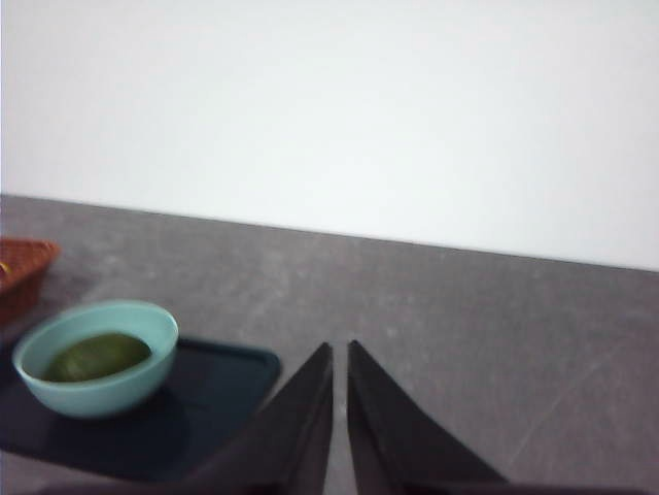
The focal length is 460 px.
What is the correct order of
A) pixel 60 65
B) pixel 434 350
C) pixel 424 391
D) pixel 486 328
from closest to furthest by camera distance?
1. pixel 424 391
2. pixel 434 350
3. pixel 486 328
4. pixel 60 65

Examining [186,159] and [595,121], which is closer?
[595,121]

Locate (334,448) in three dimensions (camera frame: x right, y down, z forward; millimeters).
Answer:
(-3, 161, 371)

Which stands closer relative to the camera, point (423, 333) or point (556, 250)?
point (423, 333)

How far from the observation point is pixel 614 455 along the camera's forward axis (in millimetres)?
379

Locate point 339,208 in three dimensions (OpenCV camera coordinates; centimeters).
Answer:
(0.3, -6.3, 78.1)

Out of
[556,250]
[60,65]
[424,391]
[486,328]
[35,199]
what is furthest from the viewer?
[35,199]

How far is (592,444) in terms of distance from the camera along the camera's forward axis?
0.389 meters

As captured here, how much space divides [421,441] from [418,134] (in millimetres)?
673

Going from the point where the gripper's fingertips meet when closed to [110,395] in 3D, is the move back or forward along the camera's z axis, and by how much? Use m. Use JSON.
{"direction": "forward", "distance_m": 0.223}

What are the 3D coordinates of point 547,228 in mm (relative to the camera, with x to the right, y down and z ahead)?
(326, -27, 725)

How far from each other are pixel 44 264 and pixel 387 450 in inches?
21.57

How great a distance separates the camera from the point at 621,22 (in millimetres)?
603

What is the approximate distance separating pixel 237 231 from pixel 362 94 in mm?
303

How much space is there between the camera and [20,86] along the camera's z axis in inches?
32.04

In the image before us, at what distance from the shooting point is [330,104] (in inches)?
28.23

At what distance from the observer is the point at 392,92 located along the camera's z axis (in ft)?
2.270

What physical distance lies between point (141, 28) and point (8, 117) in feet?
1.080

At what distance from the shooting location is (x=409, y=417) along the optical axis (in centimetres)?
8.3

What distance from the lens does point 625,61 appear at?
0.618m

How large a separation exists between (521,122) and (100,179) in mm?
725

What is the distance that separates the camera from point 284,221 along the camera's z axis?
811 millimetres

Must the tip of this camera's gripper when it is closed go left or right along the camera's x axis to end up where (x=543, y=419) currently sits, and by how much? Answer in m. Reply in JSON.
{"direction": "right", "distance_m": 0.181}

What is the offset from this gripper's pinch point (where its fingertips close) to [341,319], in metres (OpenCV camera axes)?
(0.003, 0.057, 0.423)

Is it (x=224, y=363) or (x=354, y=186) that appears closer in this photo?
(x=224, y=363)

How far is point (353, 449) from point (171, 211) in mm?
809

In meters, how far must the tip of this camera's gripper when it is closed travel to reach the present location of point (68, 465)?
0.321
